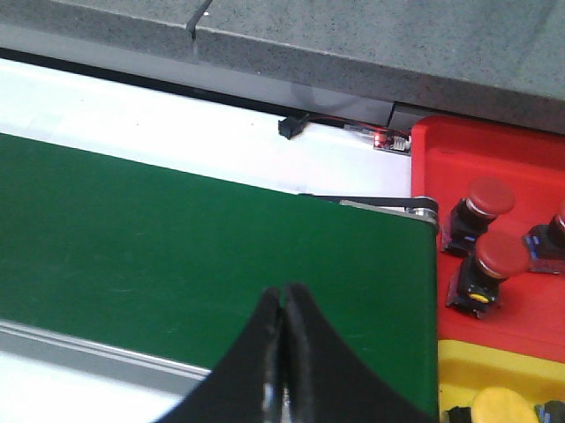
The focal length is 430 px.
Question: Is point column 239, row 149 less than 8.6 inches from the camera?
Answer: no

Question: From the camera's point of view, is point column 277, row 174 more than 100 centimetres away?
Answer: no

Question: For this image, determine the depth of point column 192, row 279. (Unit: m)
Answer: approximately 0.298 metres

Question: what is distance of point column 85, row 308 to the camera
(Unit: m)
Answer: approximately 0.280 metres

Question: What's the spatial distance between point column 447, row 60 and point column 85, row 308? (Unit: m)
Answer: approximately 0.395 metres

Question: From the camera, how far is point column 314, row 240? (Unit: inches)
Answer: approximately 12.8 inches

